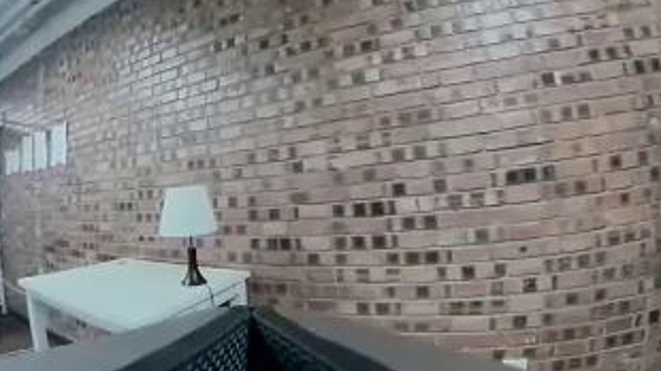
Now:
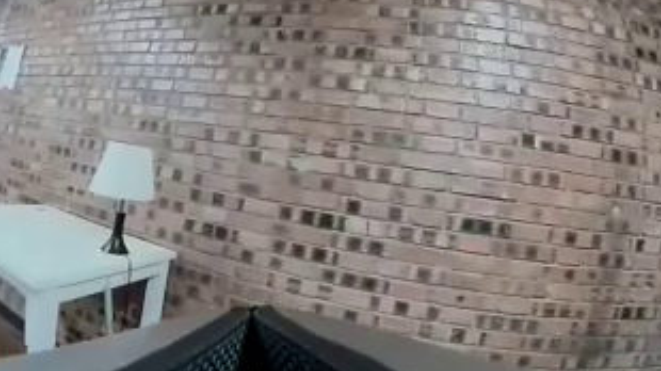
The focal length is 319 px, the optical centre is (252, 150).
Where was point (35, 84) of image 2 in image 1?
[85, 154]
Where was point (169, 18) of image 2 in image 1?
[187, 64]
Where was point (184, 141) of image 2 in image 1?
[231, 170]
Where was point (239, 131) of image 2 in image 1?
[277, 148]
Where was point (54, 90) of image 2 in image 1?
[104, 155]
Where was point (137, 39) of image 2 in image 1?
[164, 90]
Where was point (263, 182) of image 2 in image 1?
[311, 188]
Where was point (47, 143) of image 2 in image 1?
[110, 203]
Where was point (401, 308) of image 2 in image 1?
[469, 272]
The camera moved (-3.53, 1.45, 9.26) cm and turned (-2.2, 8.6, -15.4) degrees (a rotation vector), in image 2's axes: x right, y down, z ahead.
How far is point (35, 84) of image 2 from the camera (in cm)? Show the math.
In image 1: (85, 154)
Lens distortion: too large to triangulate
Estimated depth ≈ 163.2 cm
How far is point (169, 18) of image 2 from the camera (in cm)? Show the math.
In image 1: (187, 64)
Lens distortion: too large to triangulate
Estimated depth ≈ 139.4 cm
